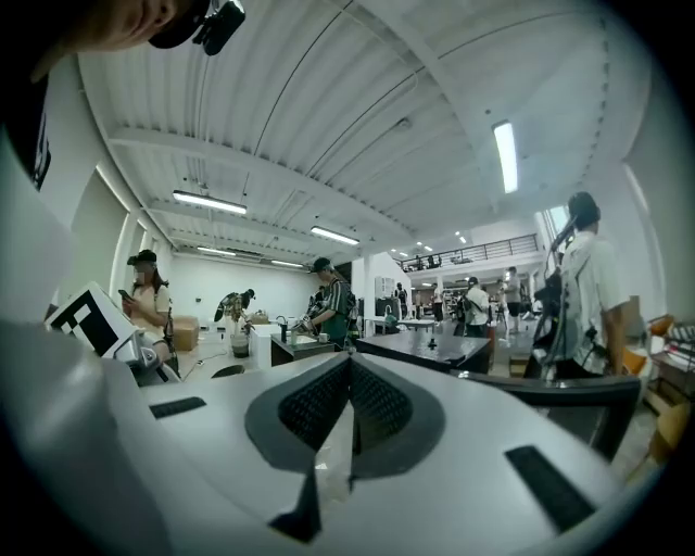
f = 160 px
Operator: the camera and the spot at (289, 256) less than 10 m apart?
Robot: Yes
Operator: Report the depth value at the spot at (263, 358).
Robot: 2.38 m.
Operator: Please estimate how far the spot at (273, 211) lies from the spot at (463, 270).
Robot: It comes to 4.85 m.
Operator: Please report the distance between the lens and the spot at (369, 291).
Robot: That's 4.47 m.
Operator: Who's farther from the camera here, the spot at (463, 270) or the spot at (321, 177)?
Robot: The spot at (463, 270), by depth.
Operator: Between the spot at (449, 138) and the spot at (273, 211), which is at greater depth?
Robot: The spot at (273, 211), by depth.
